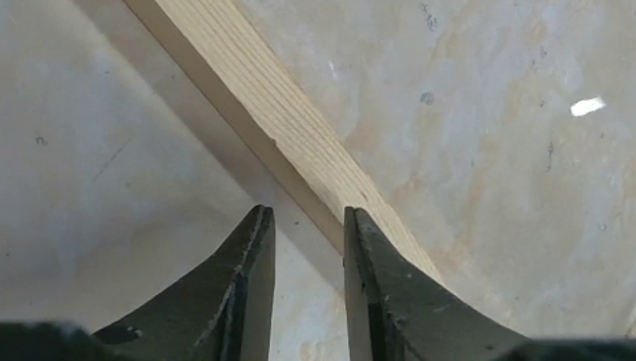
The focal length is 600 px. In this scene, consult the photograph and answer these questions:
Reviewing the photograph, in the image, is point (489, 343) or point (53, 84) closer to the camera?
point (489, 343)

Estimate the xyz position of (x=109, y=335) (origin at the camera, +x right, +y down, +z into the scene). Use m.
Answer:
(-0.026, 0.019, 0.075)

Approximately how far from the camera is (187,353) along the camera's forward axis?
64mm

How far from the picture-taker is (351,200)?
0.159m

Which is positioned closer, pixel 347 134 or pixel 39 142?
pixel 39 142

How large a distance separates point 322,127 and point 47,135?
65 millimetres

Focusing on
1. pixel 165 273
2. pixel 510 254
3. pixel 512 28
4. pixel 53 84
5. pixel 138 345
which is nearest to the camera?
pixel 138 345

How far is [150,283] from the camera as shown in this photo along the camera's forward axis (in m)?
0.153

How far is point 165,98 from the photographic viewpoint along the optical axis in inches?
5.76

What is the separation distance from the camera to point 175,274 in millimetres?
156

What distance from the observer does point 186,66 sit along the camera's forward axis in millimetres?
141

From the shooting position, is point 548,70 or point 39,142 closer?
point 39,142

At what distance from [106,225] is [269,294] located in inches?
1.71

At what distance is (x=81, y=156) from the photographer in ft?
0.452

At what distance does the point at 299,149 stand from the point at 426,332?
75 millimetres

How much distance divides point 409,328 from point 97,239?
0.091 metres

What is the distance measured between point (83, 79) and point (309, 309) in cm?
9.3

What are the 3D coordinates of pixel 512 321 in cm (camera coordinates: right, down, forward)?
(7.6, 5.5, 23.6)

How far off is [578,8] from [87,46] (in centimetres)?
18.1

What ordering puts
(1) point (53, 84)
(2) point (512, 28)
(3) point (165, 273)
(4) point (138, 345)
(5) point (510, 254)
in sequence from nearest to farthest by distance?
(4) point (138, 345) → (1) point (53, 84) → (3) point (165, 273) → (2) point (512, 28) → (5) point (510, 254)

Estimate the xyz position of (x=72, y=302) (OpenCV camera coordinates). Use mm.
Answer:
(-59, 29, 143)

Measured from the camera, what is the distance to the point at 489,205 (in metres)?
0.217

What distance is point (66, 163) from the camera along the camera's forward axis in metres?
0.136
